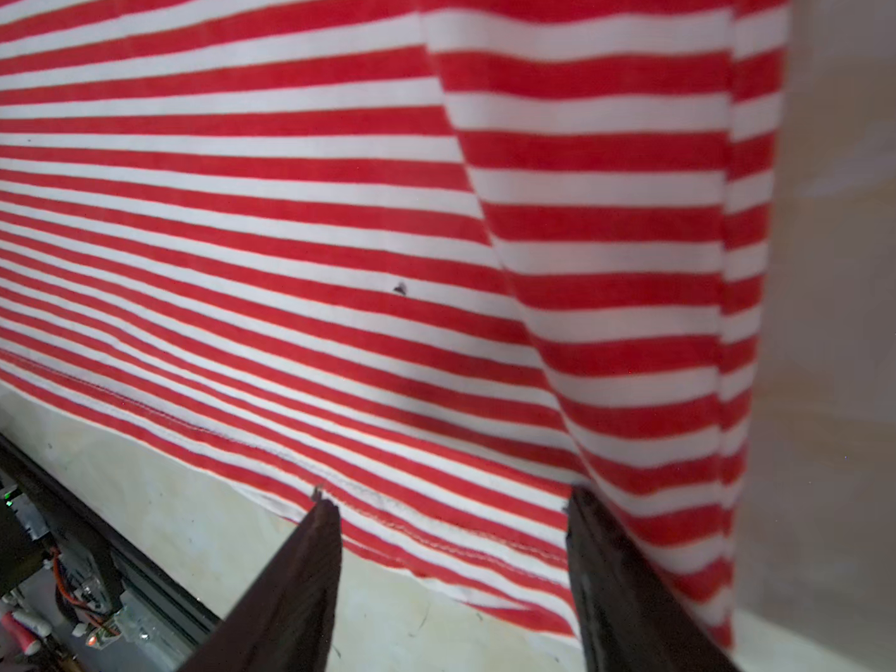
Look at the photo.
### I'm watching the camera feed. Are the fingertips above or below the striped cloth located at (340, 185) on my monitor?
below

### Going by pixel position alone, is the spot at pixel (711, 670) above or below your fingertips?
below

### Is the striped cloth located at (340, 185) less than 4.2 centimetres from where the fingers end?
no

